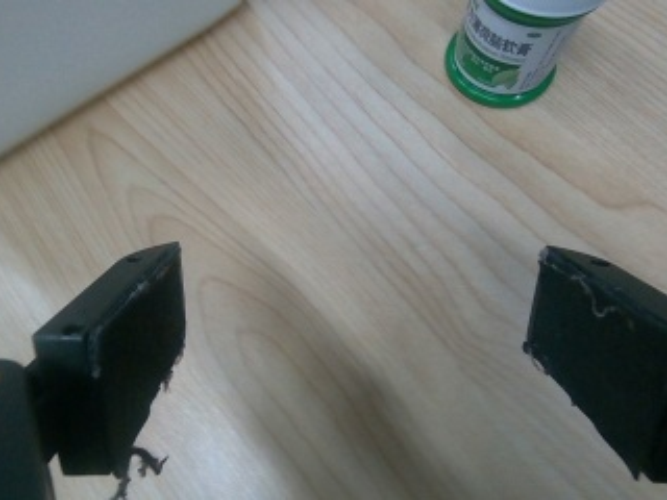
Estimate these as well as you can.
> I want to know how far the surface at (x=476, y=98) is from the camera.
0.166 m
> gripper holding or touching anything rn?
Nothing, it's open and empty.
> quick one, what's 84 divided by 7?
84 divided by 7 is 12.
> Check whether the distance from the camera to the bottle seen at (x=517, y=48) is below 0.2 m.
yes
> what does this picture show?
An open black gripper over a light wood surface, with a small green and white labelled container near the top right.
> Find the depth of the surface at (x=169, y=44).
0.171 m
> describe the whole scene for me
A light wood-grain surface seen from above, with two black gripper fingers coming in from the left and right edges. A small green and white container with a printed label stands near the top right. Part of a plain pale grey or white object covers the top left corner.
